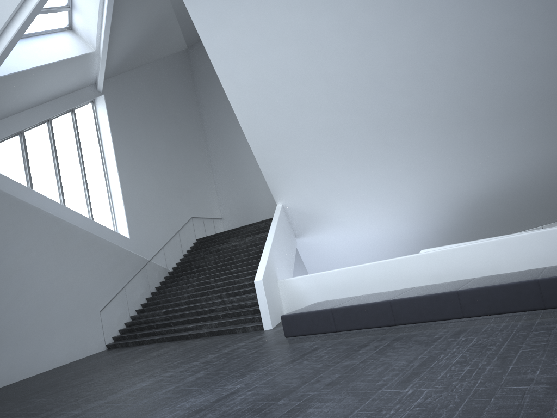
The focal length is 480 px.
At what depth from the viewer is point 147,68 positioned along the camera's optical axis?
2293 centimetres

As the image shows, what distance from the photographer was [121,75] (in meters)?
20.7

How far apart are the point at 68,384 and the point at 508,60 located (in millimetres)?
11582

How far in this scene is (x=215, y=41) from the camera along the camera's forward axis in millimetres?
12652

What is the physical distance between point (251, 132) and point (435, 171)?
18.7ft

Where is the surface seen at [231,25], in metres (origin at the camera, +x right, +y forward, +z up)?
(-1.17, 12.02, 4.57)

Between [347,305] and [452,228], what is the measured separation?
8.24 m

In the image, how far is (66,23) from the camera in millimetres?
15595

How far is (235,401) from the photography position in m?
6.05

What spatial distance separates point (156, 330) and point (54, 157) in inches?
273

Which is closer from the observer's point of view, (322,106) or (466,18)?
(466,18)

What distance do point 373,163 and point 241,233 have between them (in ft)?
27.2

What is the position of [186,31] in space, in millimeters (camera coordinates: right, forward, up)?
(-4601, 24216, 8888)

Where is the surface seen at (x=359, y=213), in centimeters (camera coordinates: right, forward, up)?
(281, 1680, -16)

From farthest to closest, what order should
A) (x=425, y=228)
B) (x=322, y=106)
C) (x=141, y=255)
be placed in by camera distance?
(x=141, y=255) > (x=425, y=228) > (x=322, y=106)

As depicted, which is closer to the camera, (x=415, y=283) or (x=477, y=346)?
(x=477, y=346)

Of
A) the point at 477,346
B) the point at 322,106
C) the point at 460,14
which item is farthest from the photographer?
the point at 322,106

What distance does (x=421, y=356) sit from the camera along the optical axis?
6266 mm

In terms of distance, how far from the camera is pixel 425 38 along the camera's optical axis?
10.4m

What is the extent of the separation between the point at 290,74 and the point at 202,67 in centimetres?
1599

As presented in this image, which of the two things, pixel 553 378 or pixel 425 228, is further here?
pixel 425 228

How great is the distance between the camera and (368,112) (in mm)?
12775

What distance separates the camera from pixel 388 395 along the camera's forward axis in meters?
5.00
